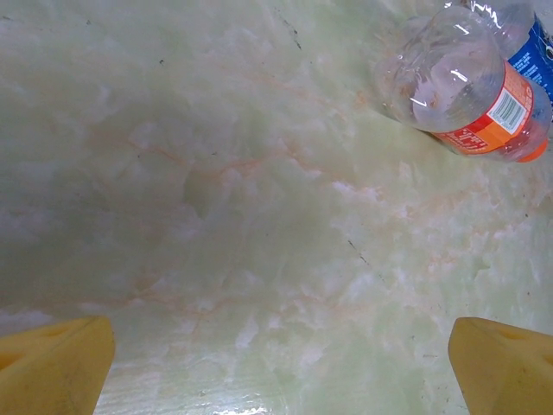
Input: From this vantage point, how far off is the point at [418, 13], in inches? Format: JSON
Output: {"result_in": 10.0}
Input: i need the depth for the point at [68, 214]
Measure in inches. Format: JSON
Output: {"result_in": 4.6}
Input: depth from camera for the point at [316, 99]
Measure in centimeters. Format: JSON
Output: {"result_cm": 18.6}
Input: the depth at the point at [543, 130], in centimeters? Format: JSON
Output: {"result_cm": 22.3}
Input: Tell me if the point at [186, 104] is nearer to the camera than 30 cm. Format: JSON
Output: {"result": true}
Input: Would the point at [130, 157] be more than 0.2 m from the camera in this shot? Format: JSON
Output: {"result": false}
